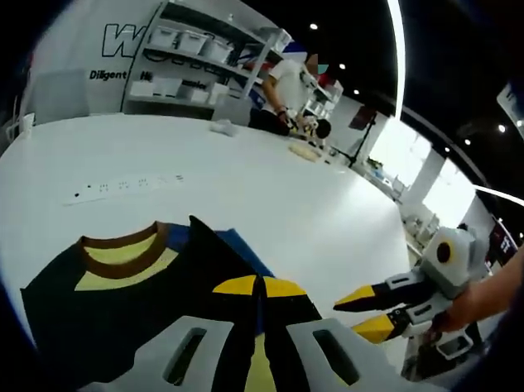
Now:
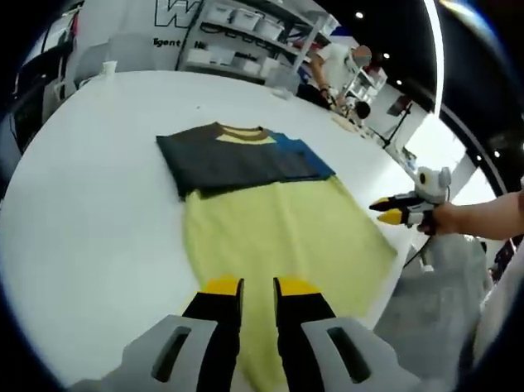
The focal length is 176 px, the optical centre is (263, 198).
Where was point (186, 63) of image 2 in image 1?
[129, 97]
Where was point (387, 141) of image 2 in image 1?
[353, 158]
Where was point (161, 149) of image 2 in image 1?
out of view
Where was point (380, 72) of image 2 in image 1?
[336, 84]
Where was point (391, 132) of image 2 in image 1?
[357, 148]
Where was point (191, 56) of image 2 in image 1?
[134, 90]
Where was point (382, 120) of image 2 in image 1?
[345, 135]
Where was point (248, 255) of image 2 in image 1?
out of view
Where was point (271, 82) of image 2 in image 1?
[219, 110]
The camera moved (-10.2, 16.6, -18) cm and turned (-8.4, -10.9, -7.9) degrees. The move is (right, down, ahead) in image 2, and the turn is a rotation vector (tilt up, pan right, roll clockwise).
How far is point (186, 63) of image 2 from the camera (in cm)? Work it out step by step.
Match in image 1: (129, 97)
Lens distortion: too large to triangulate
Depth ≈ 134.9 cm
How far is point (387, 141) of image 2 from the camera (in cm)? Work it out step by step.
Match in image 1: (353, 158)
Lens distortion: too large to triangulate
Depth ≈ 167.3 cm
